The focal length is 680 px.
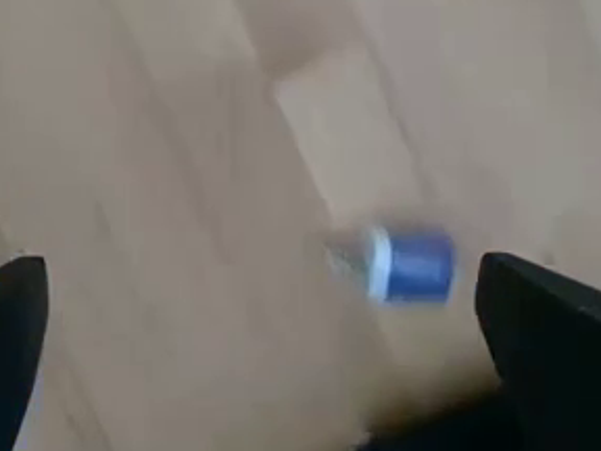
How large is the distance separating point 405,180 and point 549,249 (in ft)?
0.252

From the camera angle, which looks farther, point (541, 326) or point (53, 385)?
point (53, 385)

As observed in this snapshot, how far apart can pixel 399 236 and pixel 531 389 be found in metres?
0.216

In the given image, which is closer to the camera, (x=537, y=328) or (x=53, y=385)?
(x=537, y=328)

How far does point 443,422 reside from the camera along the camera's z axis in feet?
1.083

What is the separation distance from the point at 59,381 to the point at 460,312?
194 millimetres

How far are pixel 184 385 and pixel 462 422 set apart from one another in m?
0.129

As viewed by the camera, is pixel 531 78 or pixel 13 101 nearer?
pixel 13 101

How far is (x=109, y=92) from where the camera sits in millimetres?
293

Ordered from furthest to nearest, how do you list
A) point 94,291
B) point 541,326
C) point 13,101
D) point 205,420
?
1. point 205,420
2. point 94,291
3. point 13,101
4. point 541,326

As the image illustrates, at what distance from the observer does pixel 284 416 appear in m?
0.339

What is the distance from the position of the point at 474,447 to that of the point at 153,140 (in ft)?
0.646

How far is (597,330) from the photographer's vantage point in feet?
0.283

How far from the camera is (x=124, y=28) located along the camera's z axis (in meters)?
0.287

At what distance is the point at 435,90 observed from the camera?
313 millimetres

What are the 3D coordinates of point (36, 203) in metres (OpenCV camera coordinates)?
(-0.121, -0.010, 0.299)

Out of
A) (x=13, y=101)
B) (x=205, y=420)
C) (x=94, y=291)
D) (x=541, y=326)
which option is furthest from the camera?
(x=205, y=420)

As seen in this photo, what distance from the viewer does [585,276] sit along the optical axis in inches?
13.53

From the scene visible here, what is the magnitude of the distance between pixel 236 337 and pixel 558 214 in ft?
0.528

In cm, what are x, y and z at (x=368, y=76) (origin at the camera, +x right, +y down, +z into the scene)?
(3.0, -6.8, 30.7)

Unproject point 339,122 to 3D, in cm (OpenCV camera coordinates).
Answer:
(1.7, -4.7, 31.0)

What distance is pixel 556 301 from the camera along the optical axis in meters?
0.093

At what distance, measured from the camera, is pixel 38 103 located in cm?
28.9
